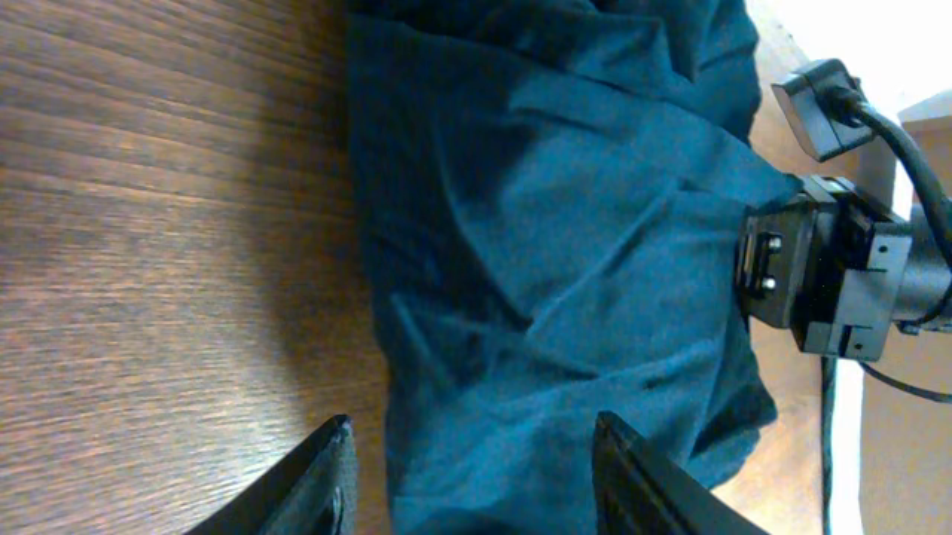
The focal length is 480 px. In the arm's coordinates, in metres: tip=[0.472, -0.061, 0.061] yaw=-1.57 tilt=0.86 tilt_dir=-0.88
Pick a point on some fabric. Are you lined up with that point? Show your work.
Fabric: pixel (563, 177)
Going straight down, the gripper lands at: (312, 382)
Gap right in the image ≈ 0.044 m
Gap up in the image ≈ 0.062 m
Image right, in the arm's axes = (cos(yaw), sin(yaw)) = (cos(-1.57), sin(-1.57)) = (0.001, -1.000)
Image up, in the arm's axes = (-sin(yaw), cos(yaw)) = (1.000, 0.001)
Move = gap right * image right + gap up * image up = 0.044 * (0.001, -1.000) + 0.062 * (1.000, 0.001) = (0.062, -0.044) m
New position = tip + move = (0.472, -0.061) + (0.062, -0.044) = (0.534, -0.105) m
Distance to move = sqrt(0.062^2 + (-0.044)^2) = 0.076 m
Lined up (within 0.02 m)? 0.076 >= 0.02, so no
